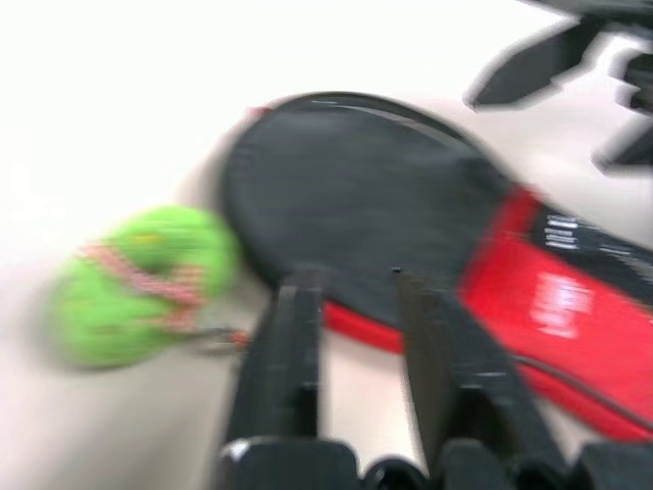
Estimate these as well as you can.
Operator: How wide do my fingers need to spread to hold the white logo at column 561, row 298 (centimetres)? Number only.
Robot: 2.4
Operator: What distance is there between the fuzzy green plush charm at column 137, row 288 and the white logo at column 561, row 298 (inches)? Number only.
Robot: 7.4
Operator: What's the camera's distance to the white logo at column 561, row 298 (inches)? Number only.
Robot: 7.3
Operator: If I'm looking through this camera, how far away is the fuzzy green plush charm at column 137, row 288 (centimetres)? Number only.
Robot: 16.3
